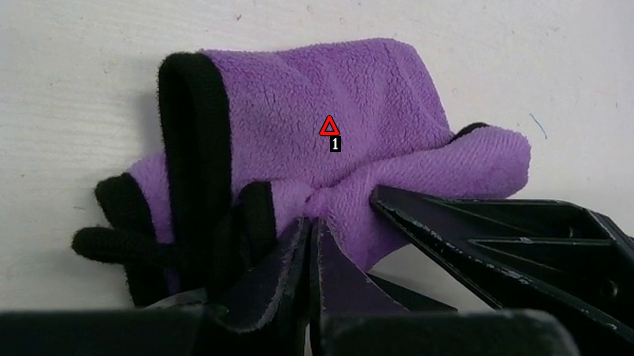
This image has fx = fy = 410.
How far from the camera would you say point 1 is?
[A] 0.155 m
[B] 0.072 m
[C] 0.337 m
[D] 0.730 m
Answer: A
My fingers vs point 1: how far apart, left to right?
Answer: right 0.006 m
